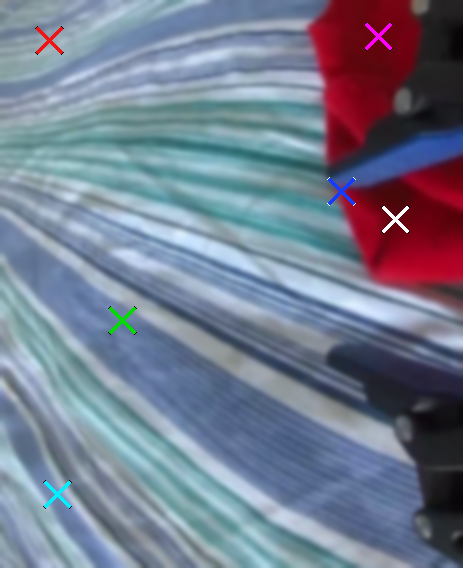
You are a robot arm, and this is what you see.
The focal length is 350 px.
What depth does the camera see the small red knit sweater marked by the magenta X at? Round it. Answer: 17 cm from the camera.
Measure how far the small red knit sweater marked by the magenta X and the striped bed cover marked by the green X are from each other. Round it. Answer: It's about 27 cm.
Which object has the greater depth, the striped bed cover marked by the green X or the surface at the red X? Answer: Looks like the surface at the red X.
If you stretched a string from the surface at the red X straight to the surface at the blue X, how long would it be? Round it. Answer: I'd say 86 cm.
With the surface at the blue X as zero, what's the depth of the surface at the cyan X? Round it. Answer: Roughly 11 cm.
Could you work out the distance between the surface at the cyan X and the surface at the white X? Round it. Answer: Approximately 37 cm.
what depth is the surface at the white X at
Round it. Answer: I'd estimate 15 cm.
